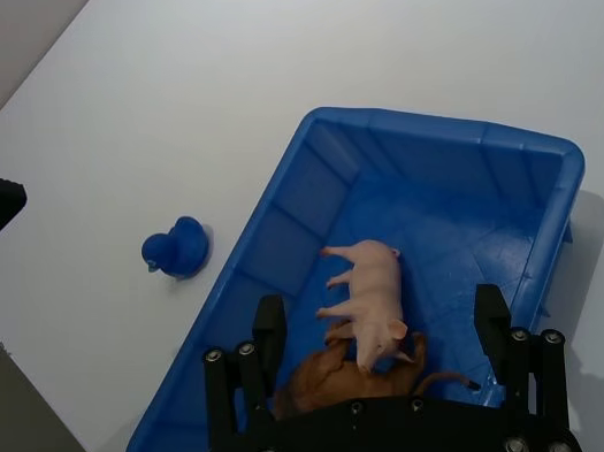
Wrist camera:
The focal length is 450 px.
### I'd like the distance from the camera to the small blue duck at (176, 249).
36.9 cm

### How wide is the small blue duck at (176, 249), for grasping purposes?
5.2 cm

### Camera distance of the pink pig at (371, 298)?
25.2 cm

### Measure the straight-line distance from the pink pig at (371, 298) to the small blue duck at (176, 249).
19.7 cm

